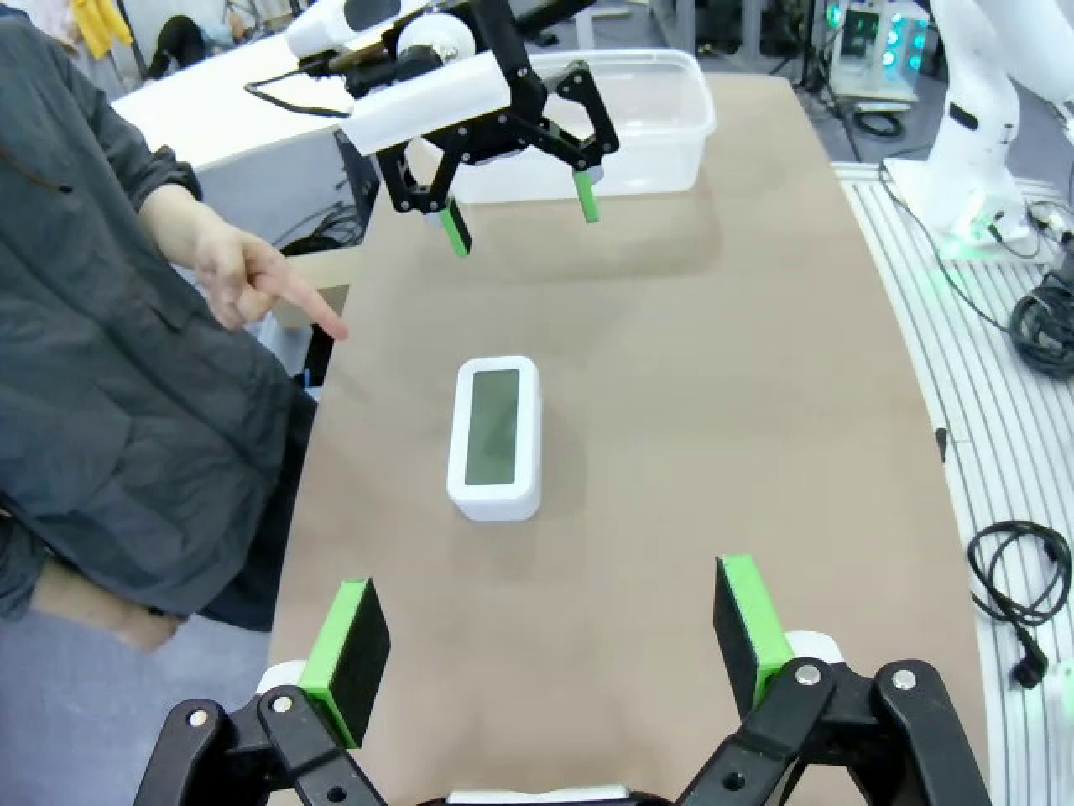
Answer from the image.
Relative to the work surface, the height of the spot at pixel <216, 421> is 2.3cm.
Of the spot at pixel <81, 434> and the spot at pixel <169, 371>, the spot at pixel <169, 371> is lower.
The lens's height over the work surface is 47.1cm.
